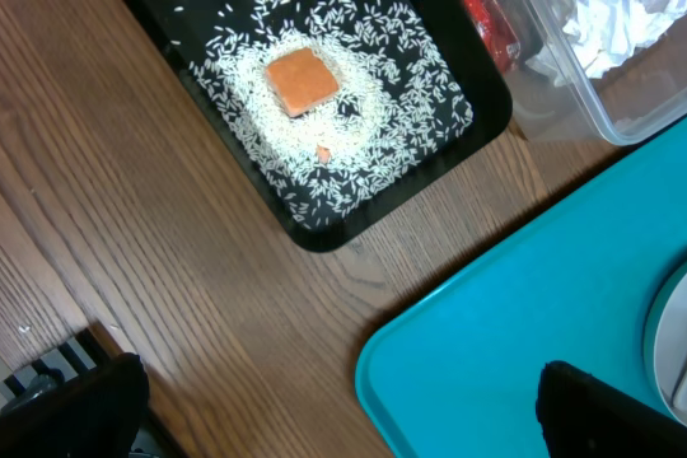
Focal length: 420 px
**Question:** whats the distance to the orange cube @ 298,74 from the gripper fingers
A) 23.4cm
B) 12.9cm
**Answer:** A

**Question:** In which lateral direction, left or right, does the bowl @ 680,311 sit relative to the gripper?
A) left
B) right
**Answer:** B

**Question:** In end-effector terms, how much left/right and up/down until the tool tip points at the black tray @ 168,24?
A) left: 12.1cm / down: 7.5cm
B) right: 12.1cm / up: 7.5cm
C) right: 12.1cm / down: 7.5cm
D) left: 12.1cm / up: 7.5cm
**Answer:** D

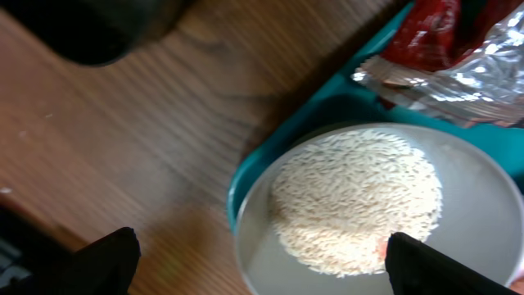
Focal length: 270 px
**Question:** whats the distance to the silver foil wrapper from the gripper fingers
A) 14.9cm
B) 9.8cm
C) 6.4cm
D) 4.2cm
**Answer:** B

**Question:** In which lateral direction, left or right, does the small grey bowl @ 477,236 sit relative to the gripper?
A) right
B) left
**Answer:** A

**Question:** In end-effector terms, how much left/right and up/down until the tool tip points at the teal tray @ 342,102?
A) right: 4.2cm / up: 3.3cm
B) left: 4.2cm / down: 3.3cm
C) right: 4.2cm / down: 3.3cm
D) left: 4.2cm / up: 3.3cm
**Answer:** A

